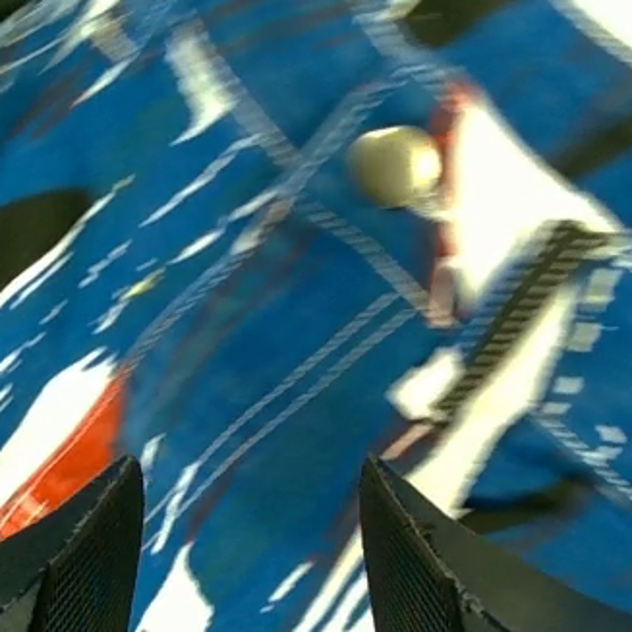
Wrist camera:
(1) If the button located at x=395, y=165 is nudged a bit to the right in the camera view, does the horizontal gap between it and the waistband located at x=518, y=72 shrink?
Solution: yes
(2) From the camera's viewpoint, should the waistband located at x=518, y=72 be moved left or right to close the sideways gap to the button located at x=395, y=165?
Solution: left
